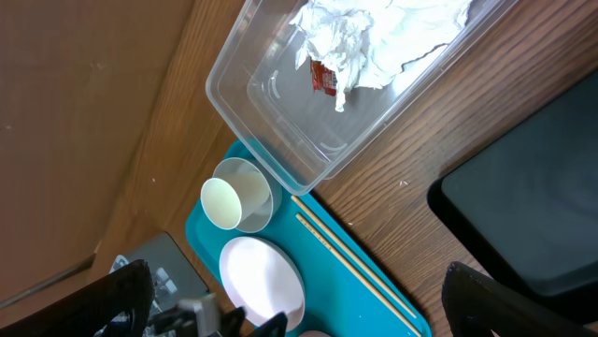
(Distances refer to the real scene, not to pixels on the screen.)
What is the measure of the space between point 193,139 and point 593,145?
0.551 metres

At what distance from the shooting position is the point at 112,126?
57.8 centimetres

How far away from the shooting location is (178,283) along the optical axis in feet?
2.084

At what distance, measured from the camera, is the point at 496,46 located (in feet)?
0.981

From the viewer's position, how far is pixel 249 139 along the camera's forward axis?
1.201ft

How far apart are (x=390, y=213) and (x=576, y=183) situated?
0.620 feet

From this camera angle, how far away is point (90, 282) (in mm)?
1013

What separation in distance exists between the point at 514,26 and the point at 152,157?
2.120 feet

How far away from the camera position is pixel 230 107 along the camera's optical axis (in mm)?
381

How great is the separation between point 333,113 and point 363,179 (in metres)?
0.097

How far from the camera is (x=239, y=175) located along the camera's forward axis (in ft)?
1.413

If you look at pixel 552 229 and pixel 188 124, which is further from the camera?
pixel 188 124

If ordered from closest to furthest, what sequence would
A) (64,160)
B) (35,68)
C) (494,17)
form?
(494,17) → (35,68) → (64,160)

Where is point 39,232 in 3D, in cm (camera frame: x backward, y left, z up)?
(-66.3, 56.7, -14.5)

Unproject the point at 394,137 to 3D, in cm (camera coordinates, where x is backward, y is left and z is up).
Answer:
(-37.4, -12.1, 3.7)

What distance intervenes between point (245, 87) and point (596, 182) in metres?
0.415

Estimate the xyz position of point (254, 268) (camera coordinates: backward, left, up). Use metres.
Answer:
(-0.558, 0.077, -0.186)

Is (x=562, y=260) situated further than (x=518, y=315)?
Yes

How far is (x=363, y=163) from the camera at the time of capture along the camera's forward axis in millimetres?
404

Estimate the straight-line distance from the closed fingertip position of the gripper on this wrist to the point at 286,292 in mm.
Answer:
473

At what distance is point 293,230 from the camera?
0.489 m

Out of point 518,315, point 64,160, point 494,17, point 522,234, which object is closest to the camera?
point 518,315

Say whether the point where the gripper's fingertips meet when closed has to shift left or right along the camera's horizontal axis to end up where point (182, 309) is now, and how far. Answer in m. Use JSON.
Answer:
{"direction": "left", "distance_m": 0.129}

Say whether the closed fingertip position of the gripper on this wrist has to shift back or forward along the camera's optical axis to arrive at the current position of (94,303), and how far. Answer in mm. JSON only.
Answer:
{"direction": "back", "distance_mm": 25}

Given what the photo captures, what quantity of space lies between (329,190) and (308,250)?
11.0 centimetres

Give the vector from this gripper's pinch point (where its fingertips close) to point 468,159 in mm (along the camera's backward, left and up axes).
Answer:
(-241, -192, 43)
